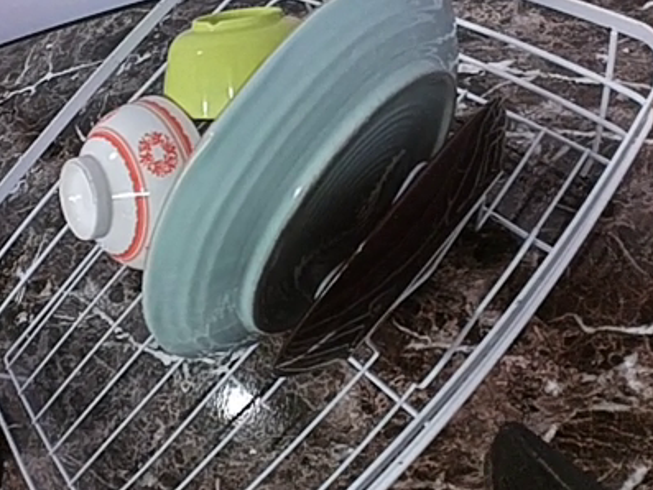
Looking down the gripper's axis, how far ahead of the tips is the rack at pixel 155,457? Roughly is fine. Approx. 154 mm.
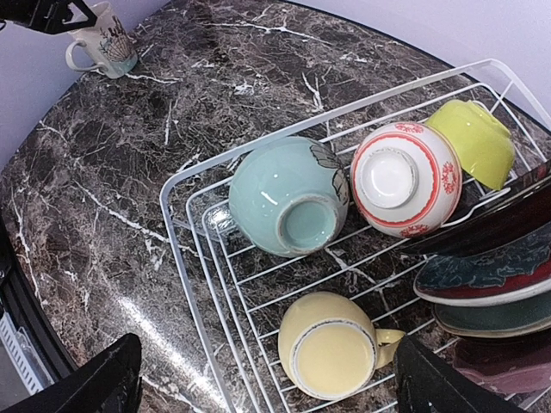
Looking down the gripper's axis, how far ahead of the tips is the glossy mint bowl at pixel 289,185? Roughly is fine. Approx. 154 mm.
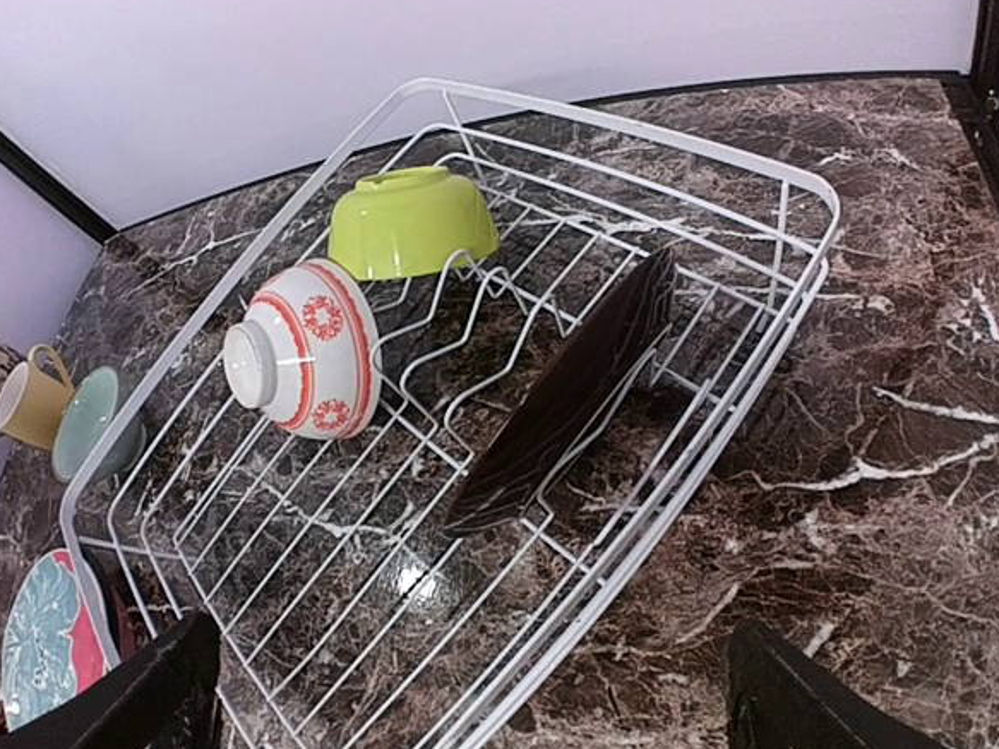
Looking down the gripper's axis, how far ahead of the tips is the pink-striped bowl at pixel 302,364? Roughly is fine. Approx. 216 mm.
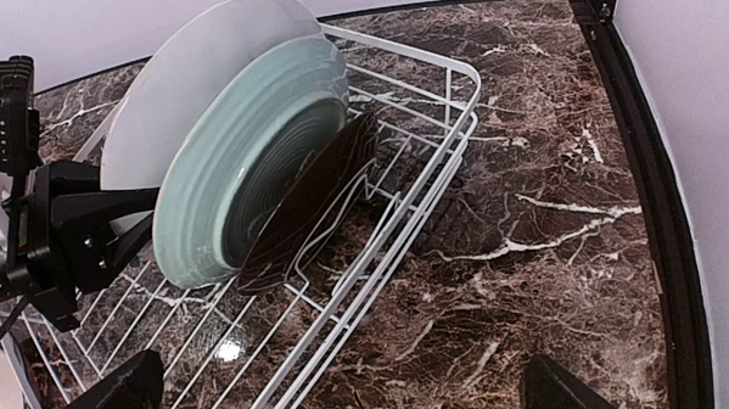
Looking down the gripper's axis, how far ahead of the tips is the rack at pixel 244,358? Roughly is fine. Approx. 165 mm.
